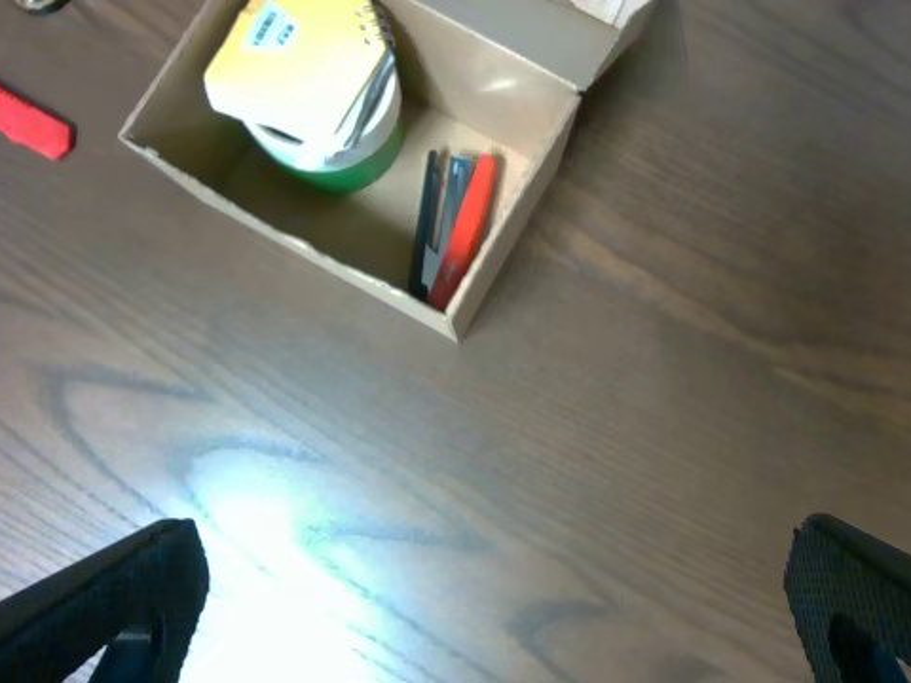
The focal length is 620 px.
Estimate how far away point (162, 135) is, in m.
0.331
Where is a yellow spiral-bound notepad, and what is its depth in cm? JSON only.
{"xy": [297, 63], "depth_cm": 30.9}
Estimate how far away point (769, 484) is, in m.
0.385
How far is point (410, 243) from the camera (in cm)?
39.8
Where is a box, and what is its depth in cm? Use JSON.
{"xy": [500, 57], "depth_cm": 32.0}
